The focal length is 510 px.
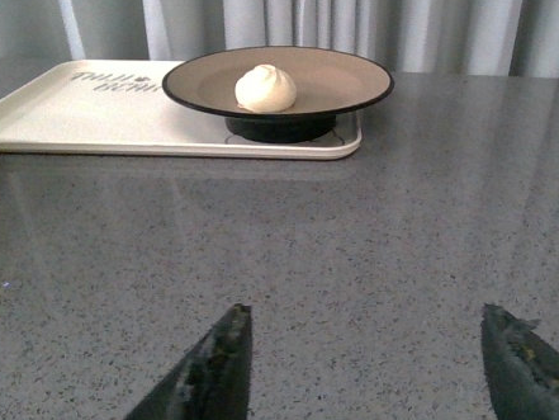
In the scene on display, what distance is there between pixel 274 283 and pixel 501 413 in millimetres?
226

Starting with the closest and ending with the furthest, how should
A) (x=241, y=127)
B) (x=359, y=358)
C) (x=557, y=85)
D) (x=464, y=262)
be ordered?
(x=359, y=358)
(x=464, y=262)
(x=241, y=127)
(x=557, y=85)

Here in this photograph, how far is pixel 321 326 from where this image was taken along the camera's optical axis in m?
0.275

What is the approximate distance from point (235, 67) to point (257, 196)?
232mm

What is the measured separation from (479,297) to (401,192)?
5.15 inches

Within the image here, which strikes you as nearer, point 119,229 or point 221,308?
point 221,308

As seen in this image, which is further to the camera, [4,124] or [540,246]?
[4,124]

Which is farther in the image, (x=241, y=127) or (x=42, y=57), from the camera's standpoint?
(x=42, y=57)

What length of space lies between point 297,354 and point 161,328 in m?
0.076

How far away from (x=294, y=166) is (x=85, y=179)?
176 millimetres

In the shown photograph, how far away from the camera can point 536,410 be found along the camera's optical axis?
7.7cm

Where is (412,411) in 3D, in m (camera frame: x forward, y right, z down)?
(0.226, 0.061, 0.092)

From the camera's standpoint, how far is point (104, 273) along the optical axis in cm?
32.1

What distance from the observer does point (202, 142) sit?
1.596 ft

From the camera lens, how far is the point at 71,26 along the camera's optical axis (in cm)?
71.8

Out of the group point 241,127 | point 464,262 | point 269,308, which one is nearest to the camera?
point 269,308

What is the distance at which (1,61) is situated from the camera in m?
0.775

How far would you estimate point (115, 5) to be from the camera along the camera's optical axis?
730 millimetres

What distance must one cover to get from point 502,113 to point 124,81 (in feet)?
1.549

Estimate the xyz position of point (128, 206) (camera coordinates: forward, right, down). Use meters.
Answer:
(0.393, -0.114, -0.003)

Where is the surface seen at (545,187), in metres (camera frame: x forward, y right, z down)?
(0.407, 0.223, -0.019)

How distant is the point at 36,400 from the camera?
240 millimetres

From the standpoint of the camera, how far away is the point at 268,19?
694 mm
